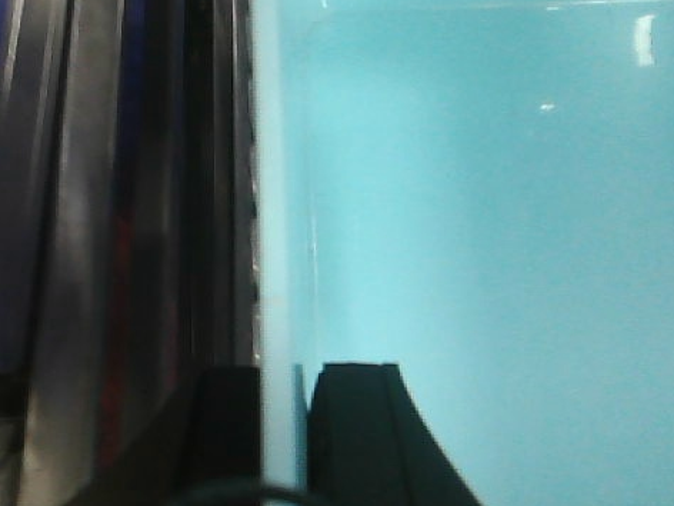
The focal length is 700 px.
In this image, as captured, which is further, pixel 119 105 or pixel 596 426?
pixel 119 105

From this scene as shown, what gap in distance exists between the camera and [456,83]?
210mm

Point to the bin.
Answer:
[510, 225]

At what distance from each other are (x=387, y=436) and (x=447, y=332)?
114 millimetres

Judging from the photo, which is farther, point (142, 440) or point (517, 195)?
point (517, 195)

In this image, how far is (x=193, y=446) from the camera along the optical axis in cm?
8.5

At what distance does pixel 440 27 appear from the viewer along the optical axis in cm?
21.4

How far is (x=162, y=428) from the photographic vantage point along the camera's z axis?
3.50 inches

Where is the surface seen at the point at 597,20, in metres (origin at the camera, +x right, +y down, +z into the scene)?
(0.078, -0.070, 0.217)

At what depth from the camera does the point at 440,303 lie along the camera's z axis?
0.202 meters

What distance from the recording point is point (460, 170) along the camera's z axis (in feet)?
0.673

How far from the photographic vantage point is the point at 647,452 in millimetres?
200

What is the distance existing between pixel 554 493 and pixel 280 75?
0.144 meters

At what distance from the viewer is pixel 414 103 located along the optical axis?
0.690 feet

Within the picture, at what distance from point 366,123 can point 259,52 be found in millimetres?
103

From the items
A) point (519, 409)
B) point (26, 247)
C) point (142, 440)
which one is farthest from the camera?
point (26, 247)

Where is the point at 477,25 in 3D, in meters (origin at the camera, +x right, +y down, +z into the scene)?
(0.042, -0.069, 0.214)
